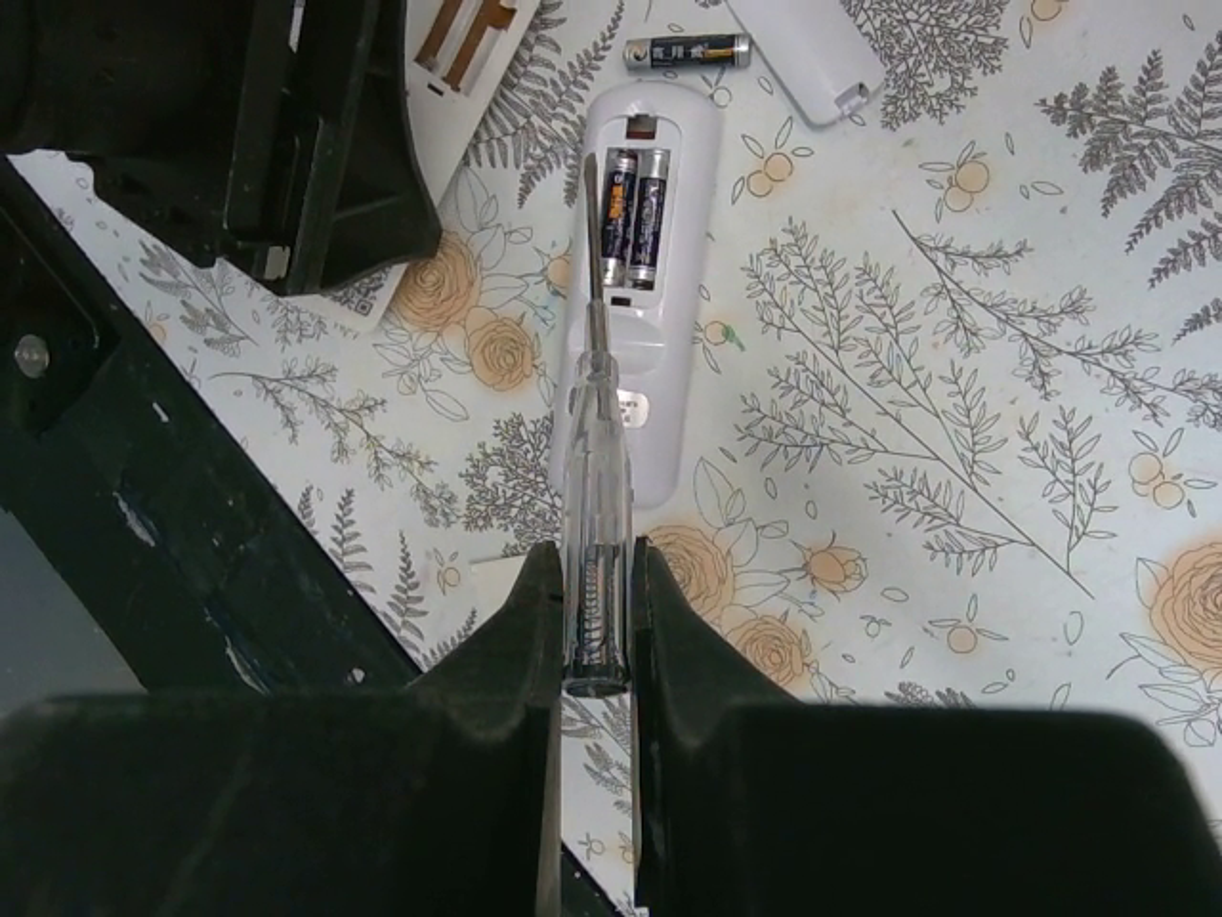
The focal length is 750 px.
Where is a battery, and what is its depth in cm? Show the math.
Location: (669, 52)
Edges: (625, 54), (750, 49)
Span in the image = sqrt((750 - 625)^2 + (54 - 49)^2) = 125 px
True span ≈ 4.3 cm
Distance from the camera = focal length * true span / span in the image = 750 * 4.3 / 125 = 25.8 cm
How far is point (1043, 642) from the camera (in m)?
0.241
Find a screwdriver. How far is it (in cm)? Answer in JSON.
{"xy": [596, 463], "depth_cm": 14.6}
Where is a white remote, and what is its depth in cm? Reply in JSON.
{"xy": [652, 132], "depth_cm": 24.4}
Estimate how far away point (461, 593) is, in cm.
29.8
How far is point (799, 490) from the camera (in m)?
0.259
